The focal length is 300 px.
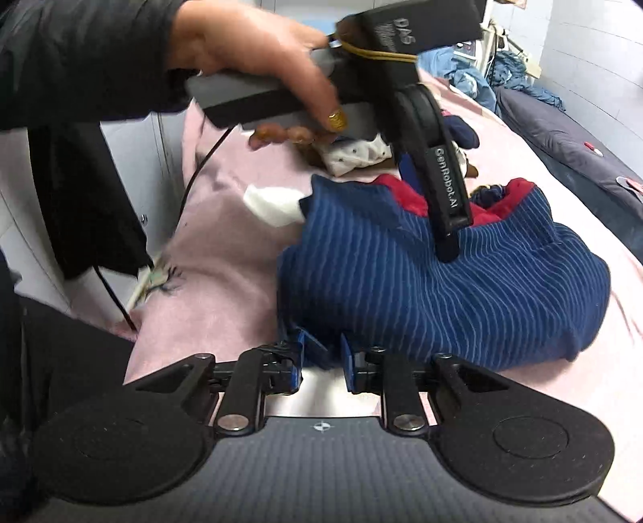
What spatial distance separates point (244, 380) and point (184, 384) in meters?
0.016

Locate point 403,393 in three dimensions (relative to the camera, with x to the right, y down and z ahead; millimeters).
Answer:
(20, 34, 65)

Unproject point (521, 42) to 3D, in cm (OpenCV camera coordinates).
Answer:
(157.3, -168.4, 144.6)

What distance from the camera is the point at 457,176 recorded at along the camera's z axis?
0.154 m

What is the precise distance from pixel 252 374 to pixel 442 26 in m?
0.190

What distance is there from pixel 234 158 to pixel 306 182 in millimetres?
125

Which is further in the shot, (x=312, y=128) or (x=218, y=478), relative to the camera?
(x=312, y=128)

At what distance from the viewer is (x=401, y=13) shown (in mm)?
114

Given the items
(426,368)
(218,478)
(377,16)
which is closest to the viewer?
(218,478)

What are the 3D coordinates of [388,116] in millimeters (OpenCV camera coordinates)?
(38, -80, 152)

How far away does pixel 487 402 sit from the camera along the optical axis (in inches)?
2.12

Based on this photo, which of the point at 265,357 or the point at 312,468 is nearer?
the point at 312,468

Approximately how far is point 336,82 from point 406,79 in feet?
0.131

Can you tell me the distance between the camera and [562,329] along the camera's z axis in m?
0.162

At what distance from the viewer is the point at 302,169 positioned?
0.392 meters

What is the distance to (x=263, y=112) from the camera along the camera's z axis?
0.160 meters

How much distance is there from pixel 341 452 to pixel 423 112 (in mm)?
154

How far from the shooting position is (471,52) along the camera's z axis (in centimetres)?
100.1

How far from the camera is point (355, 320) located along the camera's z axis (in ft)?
0.525

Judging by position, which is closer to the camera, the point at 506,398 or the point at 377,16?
the point at 506,398

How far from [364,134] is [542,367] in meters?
0.244

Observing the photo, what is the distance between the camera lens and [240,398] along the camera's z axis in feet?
0.206

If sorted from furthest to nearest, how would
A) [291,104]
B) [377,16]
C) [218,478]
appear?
[291,104]
[377,16]
[218,478]
